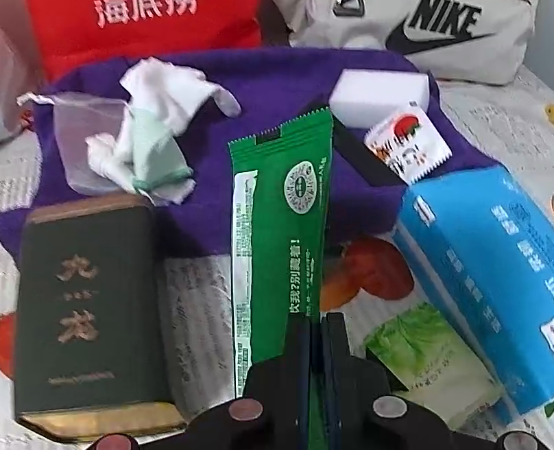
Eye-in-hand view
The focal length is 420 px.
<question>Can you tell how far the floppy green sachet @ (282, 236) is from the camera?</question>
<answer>From the lens, the floppy green sachet @ (282, 236) is about 125 mm away.</answer>
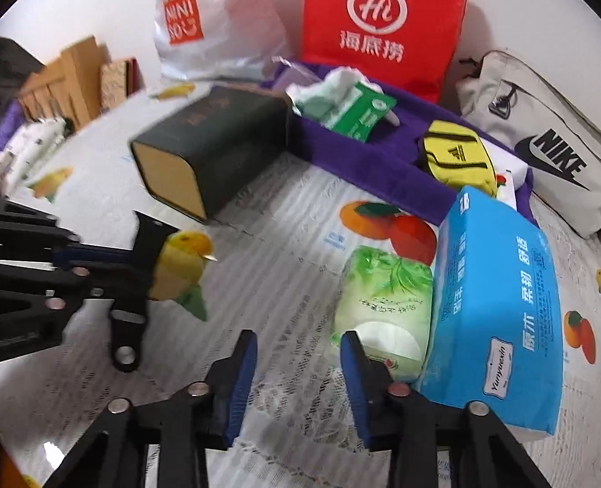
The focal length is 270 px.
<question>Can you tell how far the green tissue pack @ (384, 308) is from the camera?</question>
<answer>From the lens, the green tissue pack @ (384, 308) is about 140 mm away.</answer>
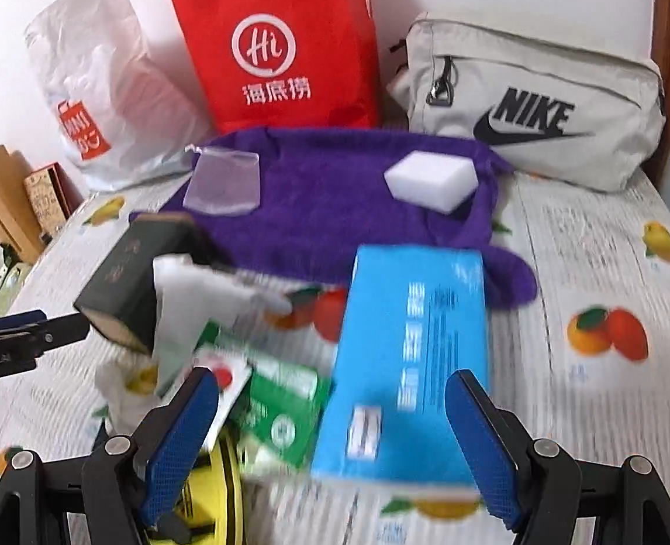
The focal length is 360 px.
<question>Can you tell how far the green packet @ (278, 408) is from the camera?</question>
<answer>From the lens, the green packet @ (278, 408) is about 196 mm away.</answer>
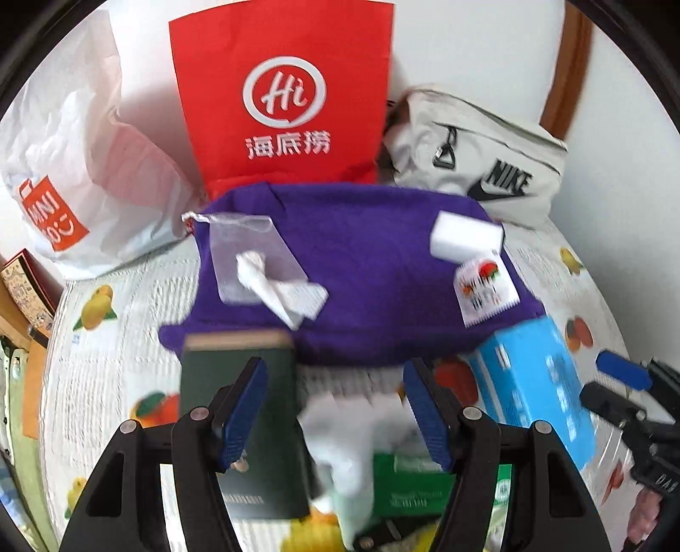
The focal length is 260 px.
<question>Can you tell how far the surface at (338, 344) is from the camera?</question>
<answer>From the lens, the surface at (338, 344) is about 190 mm away.</answer>
